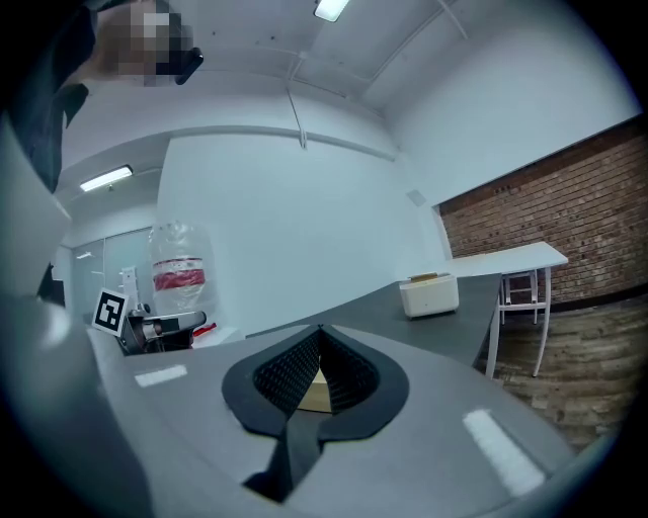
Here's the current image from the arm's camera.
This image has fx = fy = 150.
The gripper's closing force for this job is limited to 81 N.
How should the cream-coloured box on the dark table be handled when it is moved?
It should be gripped gently by its sides and kept level so that nothing on top of it slips off.

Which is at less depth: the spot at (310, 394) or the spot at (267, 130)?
The spot at (310, 394)

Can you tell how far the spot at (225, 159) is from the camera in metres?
0.81 m

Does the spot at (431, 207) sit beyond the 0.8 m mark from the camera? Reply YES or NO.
YES

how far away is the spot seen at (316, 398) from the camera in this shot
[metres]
0.23 m

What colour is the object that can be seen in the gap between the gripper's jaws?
The object visible between the jaws is tan.

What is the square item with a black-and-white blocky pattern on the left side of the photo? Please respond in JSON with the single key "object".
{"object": "fiducial marker"}

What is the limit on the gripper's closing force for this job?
The closing force is limited to 81 N.

